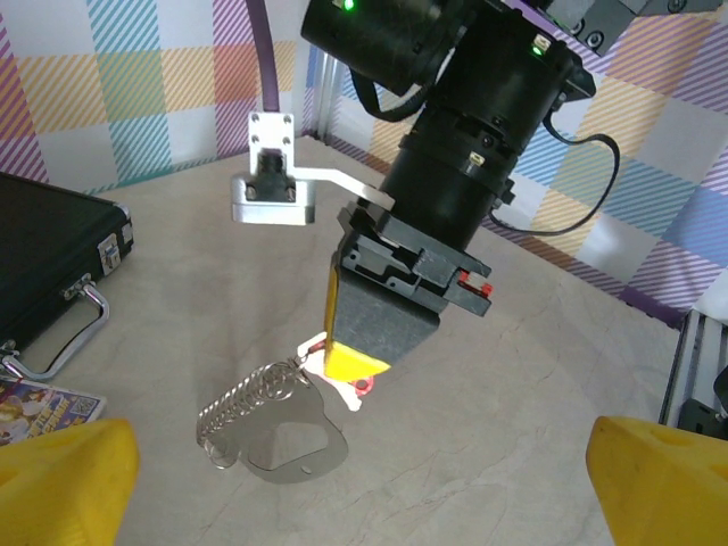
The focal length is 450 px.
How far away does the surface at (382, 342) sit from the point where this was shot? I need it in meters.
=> around 0.231 meters
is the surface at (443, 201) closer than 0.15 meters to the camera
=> no
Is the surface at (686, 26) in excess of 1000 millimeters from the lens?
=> no
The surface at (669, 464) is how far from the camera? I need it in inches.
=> around 2.8 inches
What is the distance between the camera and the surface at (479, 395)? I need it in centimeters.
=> around 45.6 centimeters
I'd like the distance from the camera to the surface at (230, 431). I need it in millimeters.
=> around 319 millimeters
